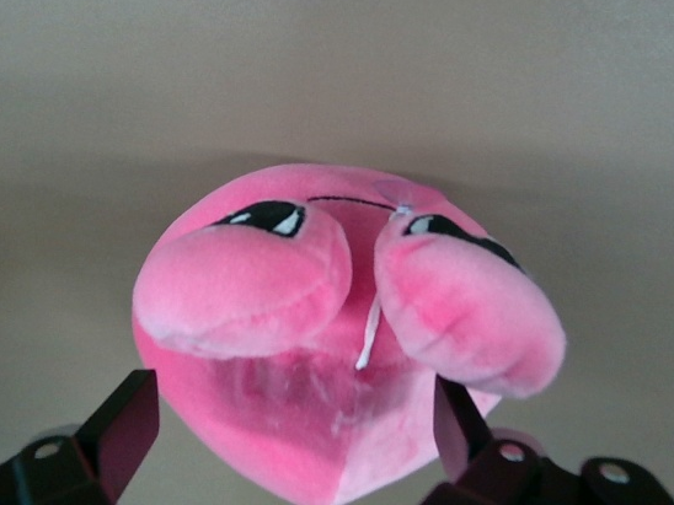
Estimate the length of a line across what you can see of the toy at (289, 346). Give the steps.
True size ≈ 16.8 cm
Edge pixels: (181, 416), (479, 225)
Apparent size = √((479 - 181)² + (416 - 225)²) = 354 px
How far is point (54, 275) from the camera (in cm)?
29.8
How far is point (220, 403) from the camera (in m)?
0.171
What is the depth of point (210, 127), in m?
0.268
